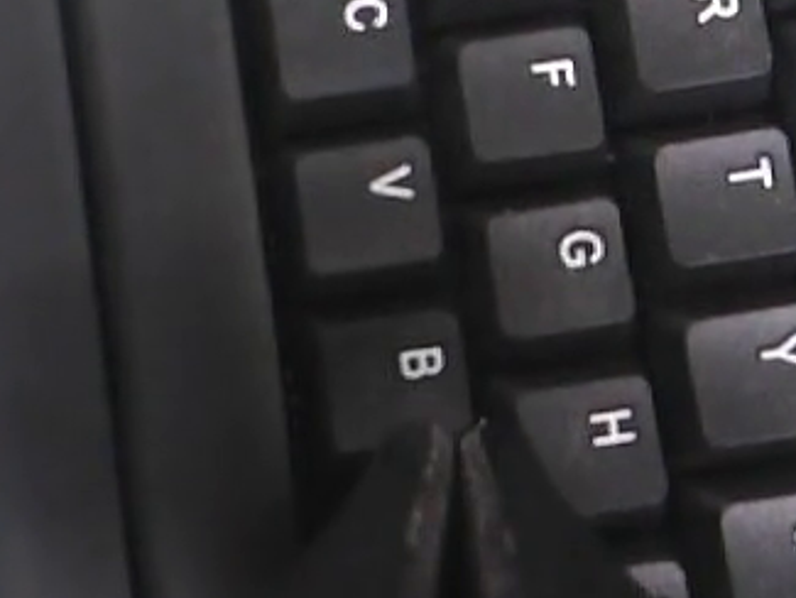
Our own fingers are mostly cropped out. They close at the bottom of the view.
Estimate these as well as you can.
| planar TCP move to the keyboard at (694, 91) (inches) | right: 1.0 / up: 1.7 |
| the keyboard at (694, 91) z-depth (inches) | 5.1 |
